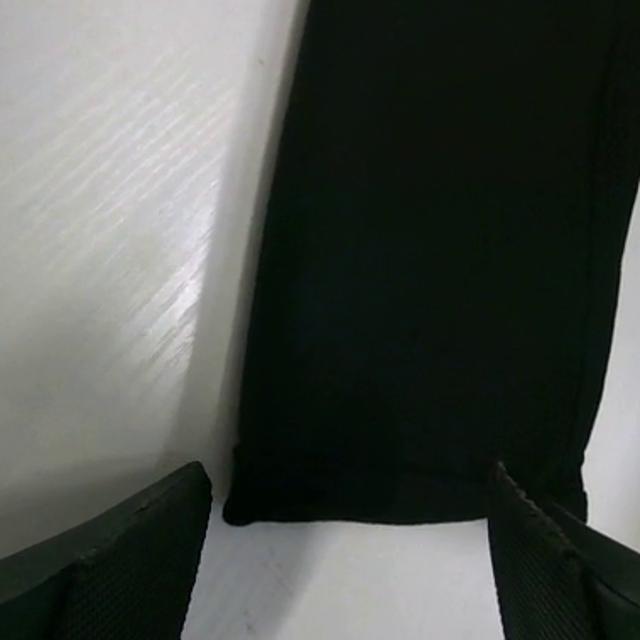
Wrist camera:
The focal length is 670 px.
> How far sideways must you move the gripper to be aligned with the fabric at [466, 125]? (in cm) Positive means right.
3.5
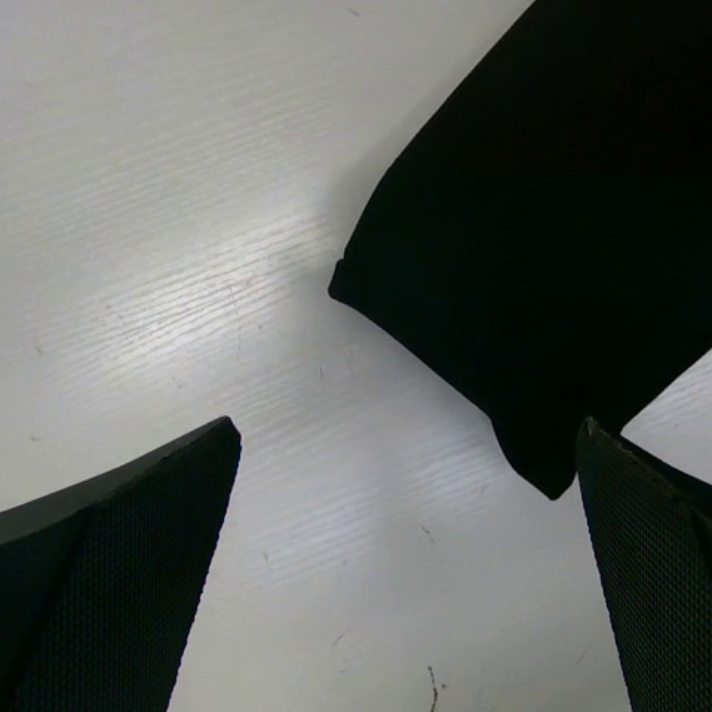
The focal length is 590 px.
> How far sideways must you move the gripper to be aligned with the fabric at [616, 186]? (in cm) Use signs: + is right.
9.3
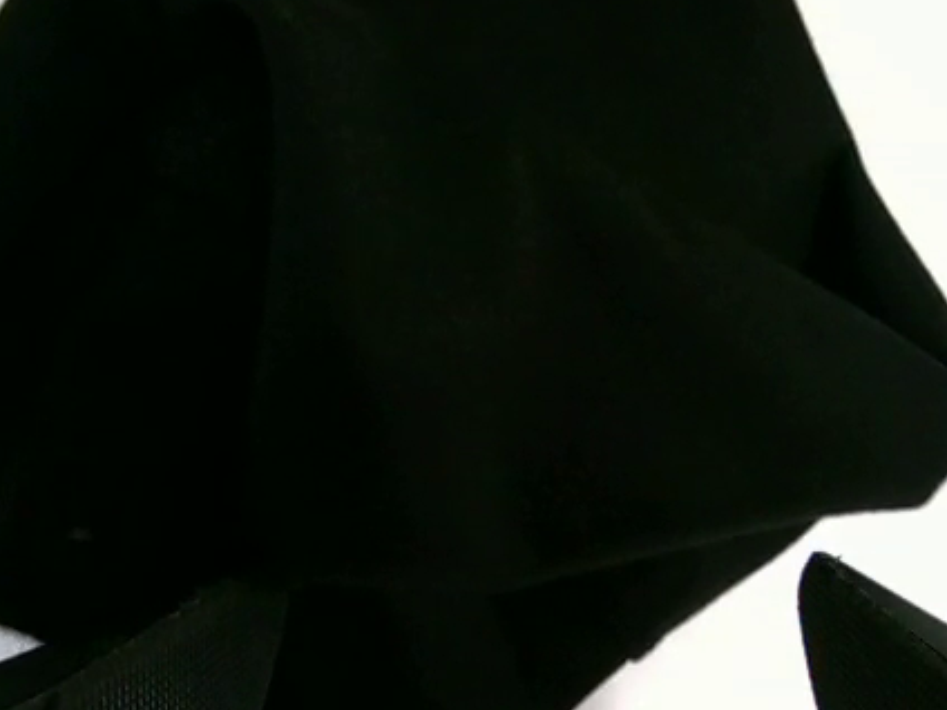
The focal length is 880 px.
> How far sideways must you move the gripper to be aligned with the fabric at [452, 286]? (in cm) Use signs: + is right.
-1.1
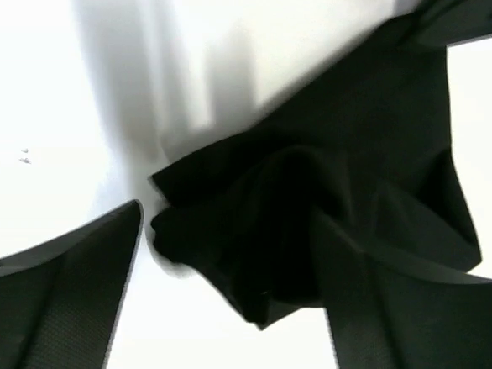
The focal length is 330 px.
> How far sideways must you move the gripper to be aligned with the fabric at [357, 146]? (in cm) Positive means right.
6.9
